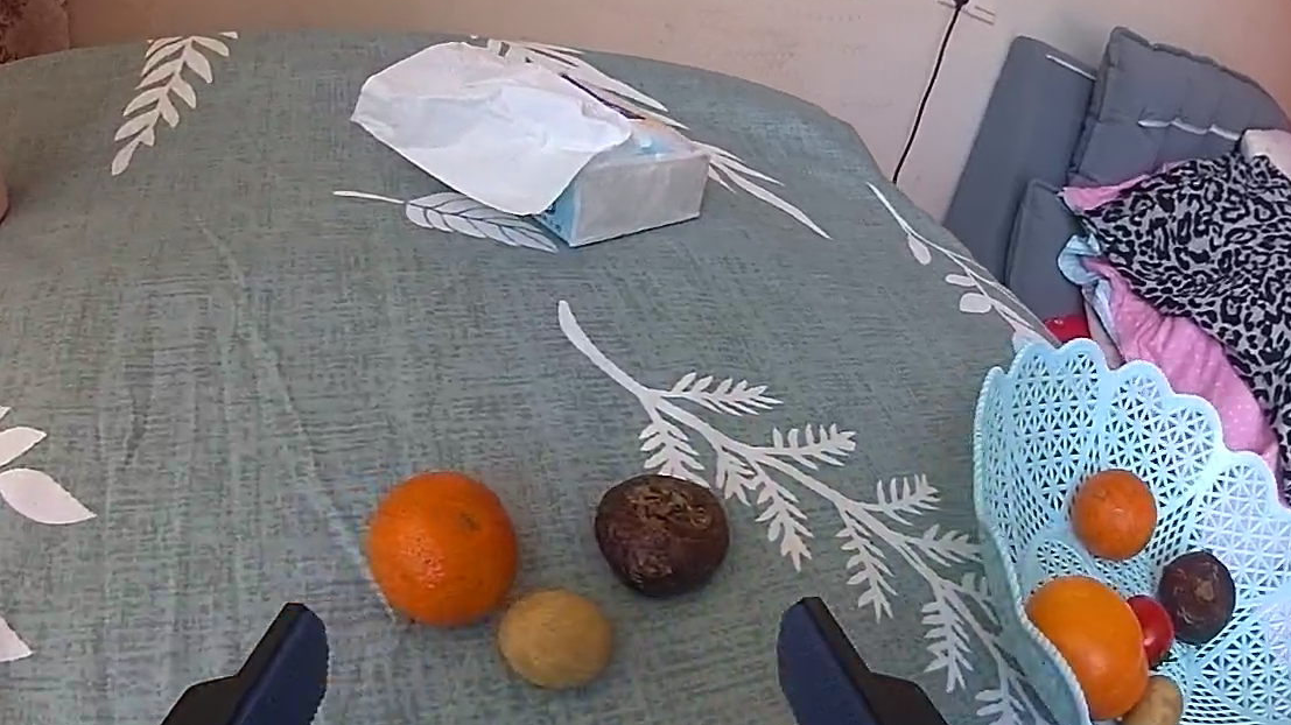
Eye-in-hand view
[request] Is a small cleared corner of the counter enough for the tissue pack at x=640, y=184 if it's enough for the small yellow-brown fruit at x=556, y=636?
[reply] No.
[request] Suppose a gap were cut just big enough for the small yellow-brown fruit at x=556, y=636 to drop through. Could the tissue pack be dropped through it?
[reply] No.
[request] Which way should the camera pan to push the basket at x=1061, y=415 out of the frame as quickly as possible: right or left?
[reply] Left.
